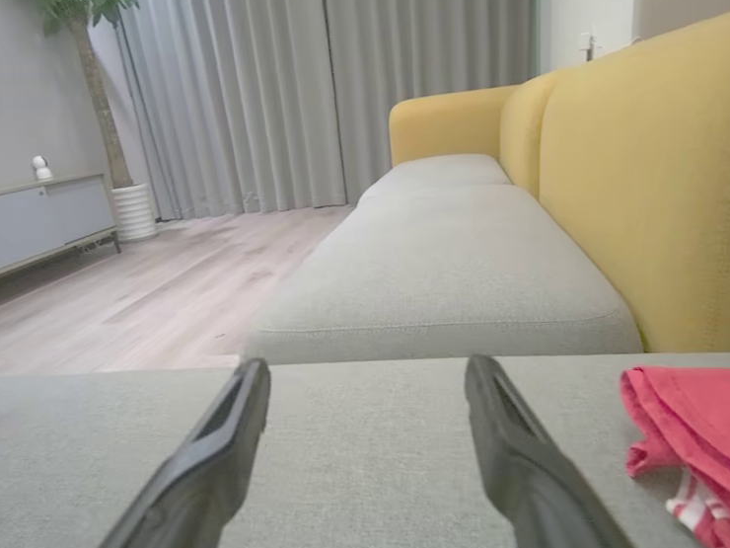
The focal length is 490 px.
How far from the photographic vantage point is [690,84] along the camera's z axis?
1.902 ft

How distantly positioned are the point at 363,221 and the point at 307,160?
291.6cm

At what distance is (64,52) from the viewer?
335.9 cm

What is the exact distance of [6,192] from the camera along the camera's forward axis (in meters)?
2.37

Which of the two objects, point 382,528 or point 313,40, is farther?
point 313,40

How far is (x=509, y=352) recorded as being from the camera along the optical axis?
0.62 metres

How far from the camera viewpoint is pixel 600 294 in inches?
26.41

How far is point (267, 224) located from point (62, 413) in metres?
3.20

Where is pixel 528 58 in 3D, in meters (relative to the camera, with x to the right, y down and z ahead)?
(1.139, -1.494, 3.582)

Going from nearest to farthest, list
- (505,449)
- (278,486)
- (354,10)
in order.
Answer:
(505,449)
(278,486)
(354,10)

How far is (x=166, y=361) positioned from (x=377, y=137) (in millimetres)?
2855

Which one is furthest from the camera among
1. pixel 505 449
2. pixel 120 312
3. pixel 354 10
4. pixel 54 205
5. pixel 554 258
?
pixel 354 10

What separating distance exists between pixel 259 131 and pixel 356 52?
0.95 metres

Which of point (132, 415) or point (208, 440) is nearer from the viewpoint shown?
point (208, 440)

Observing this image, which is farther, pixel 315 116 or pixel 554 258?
pixel 315 116

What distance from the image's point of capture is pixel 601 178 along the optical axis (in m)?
0.89

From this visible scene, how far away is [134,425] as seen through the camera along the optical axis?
390 millimetres

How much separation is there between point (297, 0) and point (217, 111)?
1.00 metres

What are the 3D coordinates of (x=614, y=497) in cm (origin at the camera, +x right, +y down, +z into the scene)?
(14.1, 12.6, 26.1)

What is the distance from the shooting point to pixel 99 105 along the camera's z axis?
3.40 meters

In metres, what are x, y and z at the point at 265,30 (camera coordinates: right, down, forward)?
(-0.732, -1.778, 3.770)

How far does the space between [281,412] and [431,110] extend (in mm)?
2738

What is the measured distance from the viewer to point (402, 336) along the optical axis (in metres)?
0.65
